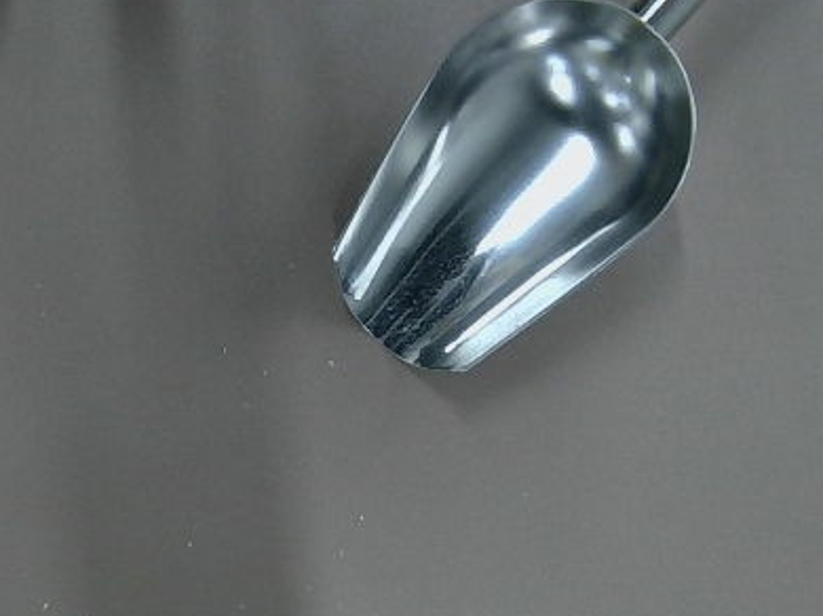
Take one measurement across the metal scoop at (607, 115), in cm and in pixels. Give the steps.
Real size: about 9.2 cm
Edges: (475, 27), (687, 169)
Size in pixels = sqrt((687 - 475)^2 + (169 - 27)^2) = 255 px
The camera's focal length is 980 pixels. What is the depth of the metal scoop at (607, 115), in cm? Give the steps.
Depth = focal length * real size / size in pixels = 980 * 9.2 / 255 = 35.4 cm
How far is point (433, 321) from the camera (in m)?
0.37
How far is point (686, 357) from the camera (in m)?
0.38
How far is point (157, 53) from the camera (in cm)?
40.2
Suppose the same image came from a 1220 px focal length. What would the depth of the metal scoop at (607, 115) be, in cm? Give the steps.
Depth = focal length * real size / size in pixels = 1220 * 9.2 / 255 = 44.0 cm
